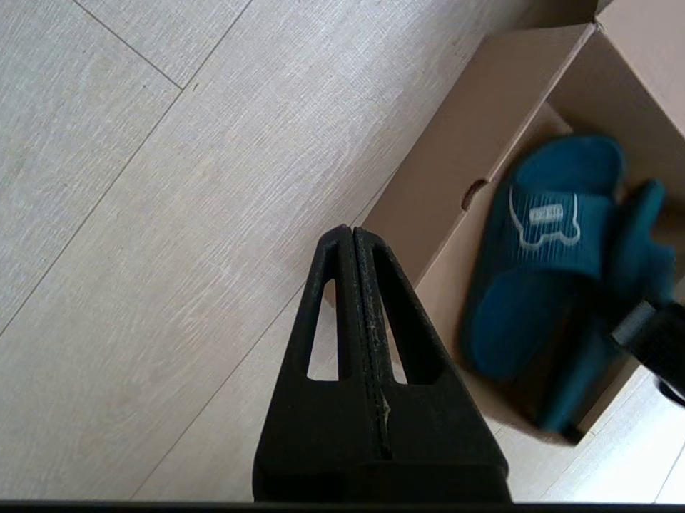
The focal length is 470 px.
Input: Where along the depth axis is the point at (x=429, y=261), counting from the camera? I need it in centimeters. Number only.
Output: 36.4
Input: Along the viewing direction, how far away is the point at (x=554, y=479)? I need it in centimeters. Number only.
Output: 73.0
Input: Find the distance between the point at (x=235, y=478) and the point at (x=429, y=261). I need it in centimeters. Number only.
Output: 32.0
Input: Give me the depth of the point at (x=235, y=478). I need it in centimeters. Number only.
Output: 48.5
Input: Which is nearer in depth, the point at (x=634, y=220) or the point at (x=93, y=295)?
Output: point at (x=93, y=295)
